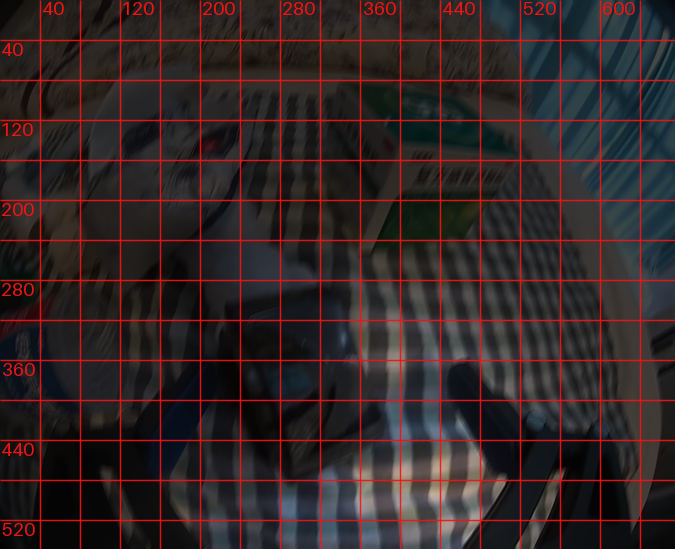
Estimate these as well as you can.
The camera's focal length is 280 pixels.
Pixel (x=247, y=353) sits 87 mm from the camera.
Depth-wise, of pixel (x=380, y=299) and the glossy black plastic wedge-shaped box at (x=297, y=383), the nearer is the glossy black plastic wedge-shaped box at (x=297, y=383).
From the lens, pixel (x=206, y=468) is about 93 mm away.
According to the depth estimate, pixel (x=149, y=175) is 85 mm from the camera.
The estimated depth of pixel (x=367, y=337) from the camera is 133 mm.
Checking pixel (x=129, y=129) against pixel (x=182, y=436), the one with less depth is pixel (x=182, y=436).
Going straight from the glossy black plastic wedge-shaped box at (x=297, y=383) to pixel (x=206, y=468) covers 70 mm.
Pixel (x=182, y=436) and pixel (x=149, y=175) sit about 95 mm from each other.
